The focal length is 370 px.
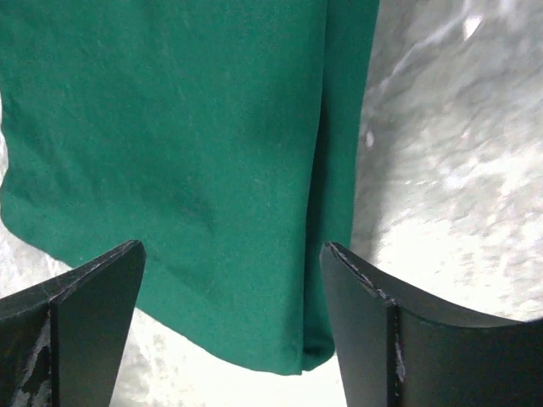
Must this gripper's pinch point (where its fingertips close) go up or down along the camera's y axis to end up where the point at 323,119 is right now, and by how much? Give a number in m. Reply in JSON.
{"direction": "up", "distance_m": 0.058}

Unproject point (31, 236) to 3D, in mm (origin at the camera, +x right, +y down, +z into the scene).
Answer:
(-214, 30, 312)

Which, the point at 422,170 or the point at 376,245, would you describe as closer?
the point at 422,170

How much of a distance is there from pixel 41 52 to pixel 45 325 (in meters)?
0.26

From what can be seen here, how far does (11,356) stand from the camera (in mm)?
60

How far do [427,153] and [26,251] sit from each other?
564 millimetres

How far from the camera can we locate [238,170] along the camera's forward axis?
0.654 ft

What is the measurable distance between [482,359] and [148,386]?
50.3 cm

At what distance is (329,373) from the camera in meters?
0.30

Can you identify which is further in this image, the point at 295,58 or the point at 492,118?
the point at 492,118

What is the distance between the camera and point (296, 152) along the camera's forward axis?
0.573ft

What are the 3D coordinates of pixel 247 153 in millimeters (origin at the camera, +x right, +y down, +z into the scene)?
(-13, -27, 193)

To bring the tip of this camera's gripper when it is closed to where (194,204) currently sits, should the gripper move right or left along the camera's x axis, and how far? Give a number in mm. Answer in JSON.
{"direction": "left", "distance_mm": 32}

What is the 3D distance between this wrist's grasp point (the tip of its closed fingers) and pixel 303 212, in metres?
0.05

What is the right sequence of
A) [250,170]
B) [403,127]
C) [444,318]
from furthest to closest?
[403,127]
[250,170]
[444,318]

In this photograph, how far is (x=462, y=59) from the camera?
192 mm

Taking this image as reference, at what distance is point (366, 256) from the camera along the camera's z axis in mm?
254

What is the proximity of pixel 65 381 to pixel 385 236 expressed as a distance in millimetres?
203

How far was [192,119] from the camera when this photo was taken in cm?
21.8

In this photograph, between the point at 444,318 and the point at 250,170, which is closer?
the point at 444,318

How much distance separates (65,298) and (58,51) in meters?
0.24

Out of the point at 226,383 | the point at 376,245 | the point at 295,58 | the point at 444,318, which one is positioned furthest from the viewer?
the point at 226,383

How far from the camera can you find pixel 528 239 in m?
0.20

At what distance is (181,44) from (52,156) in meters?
0.15

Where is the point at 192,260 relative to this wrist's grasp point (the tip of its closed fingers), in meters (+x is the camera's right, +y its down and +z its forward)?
(-0.035, 0.019, 0.085)

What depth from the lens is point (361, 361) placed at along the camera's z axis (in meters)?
0.10

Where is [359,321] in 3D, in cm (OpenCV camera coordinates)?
(2.3, 3.1, 9.7)
